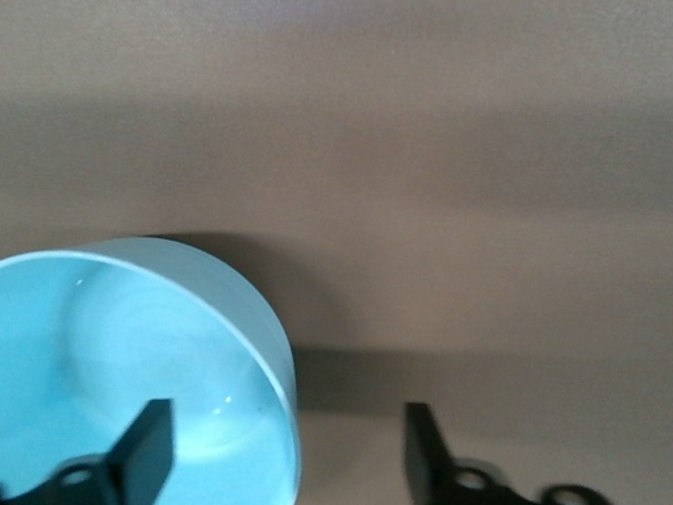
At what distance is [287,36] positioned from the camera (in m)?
0.147

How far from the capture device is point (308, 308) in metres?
0.177

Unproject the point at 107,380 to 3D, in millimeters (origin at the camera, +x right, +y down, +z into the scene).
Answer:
(-90, 50, 198)

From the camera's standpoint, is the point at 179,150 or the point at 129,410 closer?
the point at 179,150

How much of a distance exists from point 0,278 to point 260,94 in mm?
93

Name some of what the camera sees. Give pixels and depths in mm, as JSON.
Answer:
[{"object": "blue bowl", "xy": [61, 368], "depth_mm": 194}]

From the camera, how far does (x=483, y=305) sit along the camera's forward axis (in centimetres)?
17.0

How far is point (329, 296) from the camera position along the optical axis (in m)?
0.175

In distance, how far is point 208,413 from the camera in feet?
0.648

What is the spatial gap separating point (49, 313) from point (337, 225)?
11.0 centimetres

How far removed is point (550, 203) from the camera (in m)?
0.156

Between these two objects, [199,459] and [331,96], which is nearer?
[331,96]

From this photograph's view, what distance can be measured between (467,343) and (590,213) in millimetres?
58

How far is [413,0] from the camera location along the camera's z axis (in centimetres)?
14.0

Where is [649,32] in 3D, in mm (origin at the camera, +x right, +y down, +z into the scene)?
(84, -59, 136)

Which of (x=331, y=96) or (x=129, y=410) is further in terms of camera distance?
(x=129, y=410)

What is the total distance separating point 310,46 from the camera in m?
0.147

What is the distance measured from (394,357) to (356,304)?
0.024 meters
